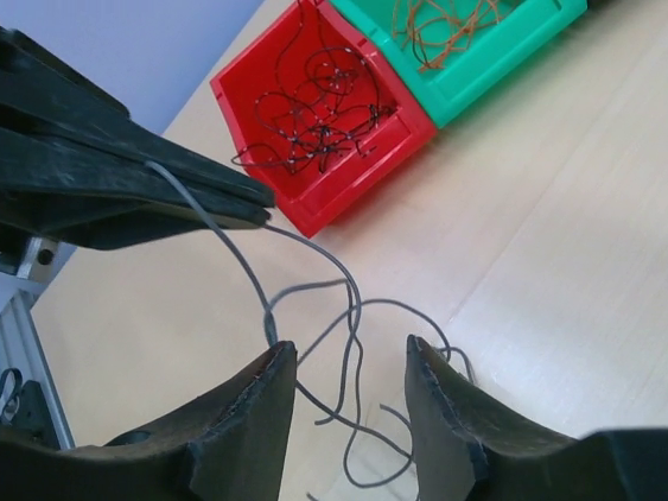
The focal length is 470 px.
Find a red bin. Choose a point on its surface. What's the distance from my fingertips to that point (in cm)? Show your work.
Where the fingertips would meet: at (350, 348), depth ≈ 14.9 cm
Red bin: at (320, 106), depth ≈ 42.5 cm
Forward = object depth - fingertip depth = 42.5 - 14.9 = 27.6 cm
Right of the fingertips ≈ -3.6 cm
Down from the fingertips ≈ -18.5 cm
Total distance = √(forward² + right² + down²) = √(27.6² + (-3.6)² + (-18.5)²) = 33.4 cm
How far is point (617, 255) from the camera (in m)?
0.249
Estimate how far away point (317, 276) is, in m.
0.358
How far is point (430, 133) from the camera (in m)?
0.319
